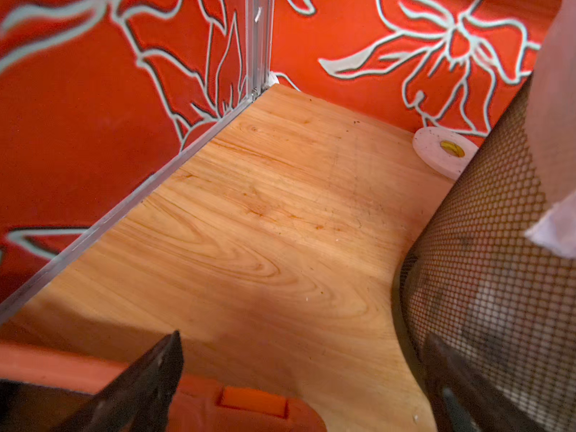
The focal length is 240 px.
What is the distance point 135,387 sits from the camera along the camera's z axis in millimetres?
75

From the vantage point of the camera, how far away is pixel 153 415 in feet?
0.280

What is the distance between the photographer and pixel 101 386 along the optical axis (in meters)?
0.127

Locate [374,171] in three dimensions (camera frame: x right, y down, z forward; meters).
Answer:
(0.124, -0.060, 0.336)

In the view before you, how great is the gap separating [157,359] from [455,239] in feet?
0.572

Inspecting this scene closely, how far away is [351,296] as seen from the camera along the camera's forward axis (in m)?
0.220

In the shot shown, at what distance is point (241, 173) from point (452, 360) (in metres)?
0.265

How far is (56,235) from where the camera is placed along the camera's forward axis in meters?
0.251

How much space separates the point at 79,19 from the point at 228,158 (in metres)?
0.167

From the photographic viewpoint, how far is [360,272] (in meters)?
0.236

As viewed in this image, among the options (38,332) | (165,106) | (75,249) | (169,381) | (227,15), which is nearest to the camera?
(169,381)

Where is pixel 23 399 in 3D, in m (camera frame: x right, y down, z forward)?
(-0.154, 0.100, 0.153)

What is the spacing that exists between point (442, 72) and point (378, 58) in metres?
0.103

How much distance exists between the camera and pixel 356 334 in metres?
0.200

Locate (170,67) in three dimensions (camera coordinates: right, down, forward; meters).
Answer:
(-0.144, -0.172, 0.302)

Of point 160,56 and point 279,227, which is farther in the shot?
point 160,56

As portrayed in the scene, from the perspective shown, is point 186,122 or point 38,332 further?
point 186,122

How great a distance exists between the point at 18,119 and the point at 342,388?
307 mm

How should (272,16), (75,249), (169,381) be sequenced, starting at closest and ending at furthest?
1. (169,381)
2. (75,249)
3. (272,16)

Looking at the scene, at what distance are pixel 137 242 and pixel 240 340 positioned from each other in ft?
0.417

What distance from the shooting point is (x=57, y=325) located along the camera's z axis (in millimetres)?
183

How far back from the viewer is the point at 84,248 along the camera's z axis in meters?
0.281

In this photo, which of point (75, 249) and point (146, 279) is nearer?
point (146, 279)
